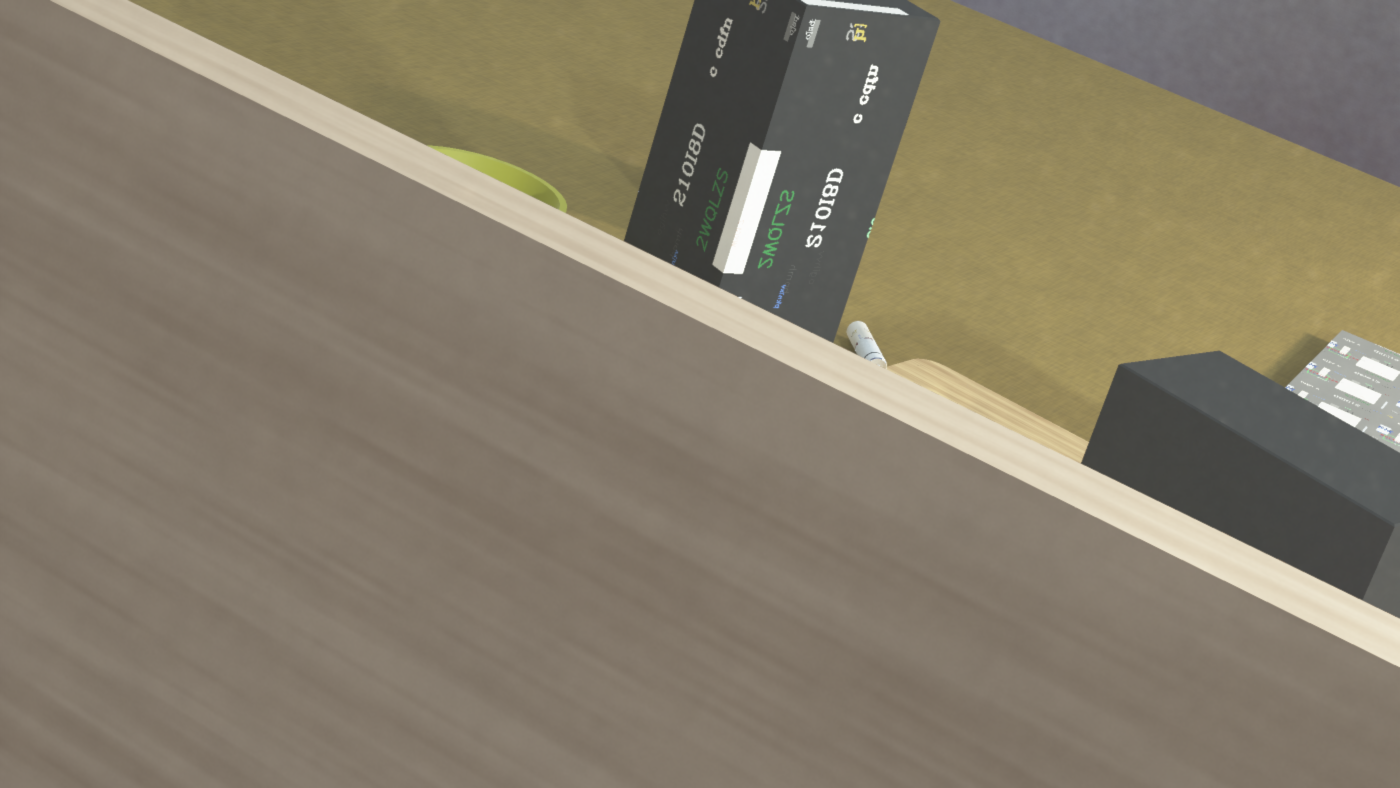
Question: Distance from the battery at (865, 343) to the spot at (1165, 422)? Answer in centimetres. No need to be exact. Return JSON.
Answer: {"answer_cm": 23}

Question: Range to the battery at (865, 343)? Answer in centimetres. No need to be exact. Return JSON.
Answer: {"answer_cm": 120}

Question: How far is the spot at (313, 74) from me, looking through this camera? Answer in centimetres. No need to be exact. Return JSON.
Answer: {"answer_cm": 137}

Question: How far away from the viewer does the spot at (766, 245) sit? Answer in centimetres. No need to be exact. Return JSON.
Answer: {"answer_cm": 98}

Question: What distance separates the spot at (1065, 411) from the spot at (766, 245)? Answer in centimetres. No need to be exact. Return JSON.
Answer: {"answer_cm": 30}

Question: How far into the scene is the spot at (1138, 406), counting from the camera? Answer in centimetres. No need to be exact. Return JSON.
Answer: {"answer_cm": 101}

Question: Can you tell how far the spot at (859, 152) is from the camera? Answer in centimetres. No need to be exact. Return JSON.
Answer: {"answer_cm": 99}

